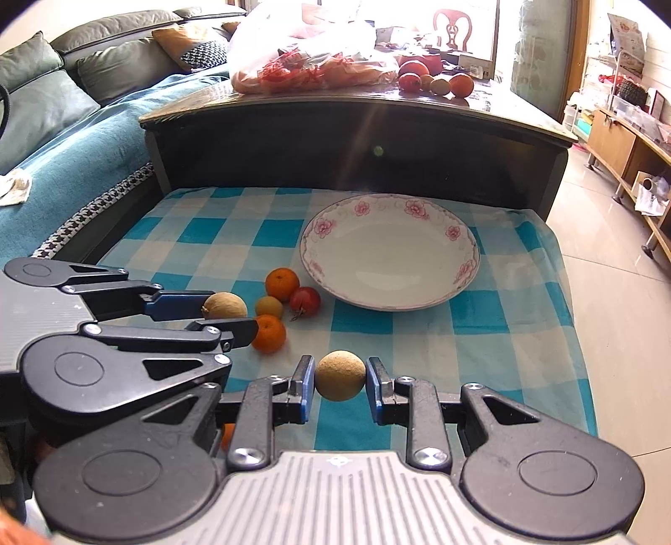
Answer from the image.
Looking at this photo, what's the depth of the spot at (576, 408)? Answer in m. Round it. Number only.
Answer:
0.18
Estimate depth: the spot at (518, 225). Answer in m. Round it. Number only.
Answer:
0.35
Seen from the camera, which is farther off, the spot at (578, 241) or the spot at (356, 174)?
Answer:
spot at (578, 241)
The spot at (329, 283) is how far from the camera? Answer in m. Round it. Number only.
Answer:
0.28
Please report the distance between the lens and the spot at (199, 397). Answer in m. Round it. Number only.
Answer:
0.08
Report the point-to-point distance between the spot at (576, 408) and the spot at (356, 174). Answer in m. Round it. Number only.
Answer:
0.37
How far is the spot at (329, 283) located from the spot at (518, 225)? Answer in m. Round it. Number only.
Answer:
0.26
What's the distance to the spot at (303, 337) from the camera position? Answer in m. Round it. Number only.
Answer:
0.27
